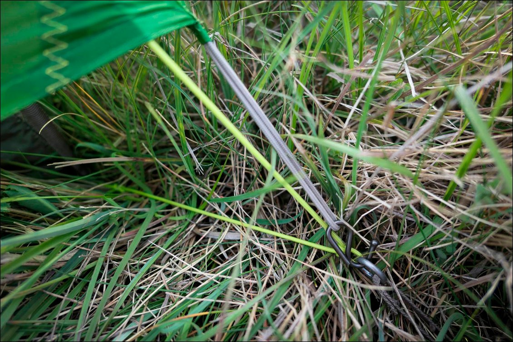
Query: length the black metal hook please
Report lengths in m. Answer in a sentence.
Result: Measured along its longest side, the black metal hook is about 0.065m.
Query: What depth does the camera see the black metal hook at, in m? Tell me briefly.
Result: The camera depth at the black metal hook is 0.308m.
